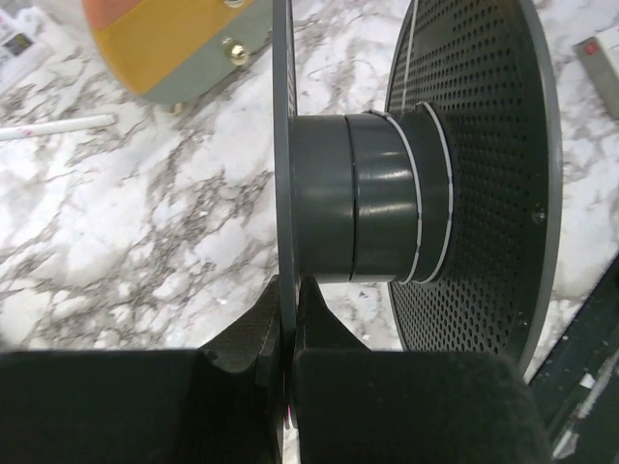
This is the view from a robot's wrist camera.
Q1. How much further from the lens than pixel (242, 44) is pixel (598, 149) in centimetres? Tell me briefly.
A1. It's 11.0 cm deeper.

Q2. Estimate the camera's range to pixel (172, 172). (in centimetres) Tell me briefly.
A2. The depth is 41.6 cm.

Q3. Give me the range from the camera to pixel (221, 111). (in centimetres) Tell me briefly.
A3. Roughly 43.4 cm from the viewpoint.

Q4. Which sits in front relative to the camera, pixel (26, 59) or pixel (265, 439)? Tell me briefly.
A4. Closer: pixel (265, 439)

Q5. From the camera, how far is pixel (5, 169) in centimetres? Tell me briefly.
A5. Roughly 39.3 cm.

